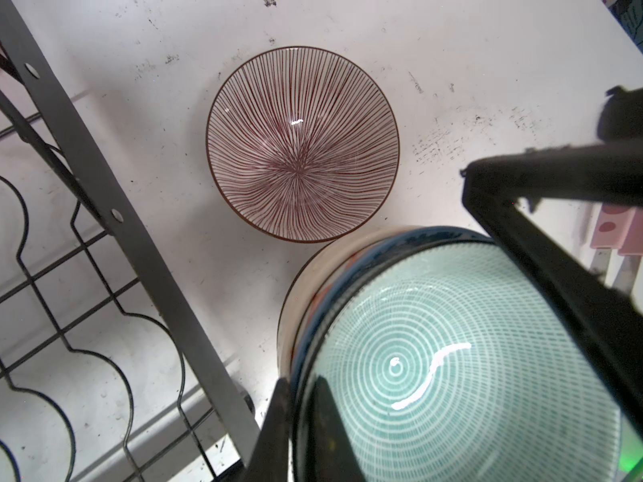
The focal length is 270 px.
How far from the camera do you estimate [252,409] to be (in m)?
0.186

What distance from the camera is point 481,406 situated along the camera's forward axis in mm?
129

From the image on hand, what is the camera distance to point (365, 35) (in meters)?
0.240

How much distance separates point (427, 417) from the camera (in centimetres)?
13.2

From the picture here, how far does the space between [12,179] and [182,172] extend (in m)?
0.114

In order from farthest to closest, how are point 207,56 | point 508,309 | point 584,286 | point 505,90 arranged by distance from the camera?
1. point 505,90
2. point 207,56
3. point 508,309
4. point 584,286

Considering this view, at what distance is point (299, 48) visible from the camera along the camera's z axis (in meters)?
0.164

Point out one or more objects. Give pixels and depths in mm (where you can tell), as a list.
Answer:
- dish rack [149, 267]
- brown-striped bowl [302, 143]: 203 mm
- blue-patterned bowl [408, 241]
- white outer bowl [304, 292]

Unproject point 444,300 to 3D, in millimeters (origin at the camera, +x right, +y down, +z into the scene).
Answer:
(54, 25, 127)

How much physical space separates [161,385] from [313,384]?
153mm

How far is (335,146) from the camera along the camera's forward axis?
20.2cm

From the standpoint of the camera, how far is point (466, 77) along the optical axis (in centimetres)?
25.2

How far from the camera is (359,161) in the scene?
19.3 centimetres

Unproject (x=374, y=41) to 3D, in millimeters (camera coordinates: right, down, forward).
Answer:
(46, -165, 241)

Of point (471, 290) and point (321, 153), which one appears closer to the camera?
point (471, 290)

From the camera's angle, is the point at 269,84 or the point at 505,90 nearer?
the point at 269,84

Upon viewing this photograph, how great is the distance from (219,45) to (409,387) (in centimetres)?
26.4

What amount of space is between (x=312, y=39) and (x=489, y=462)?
0.933 feet
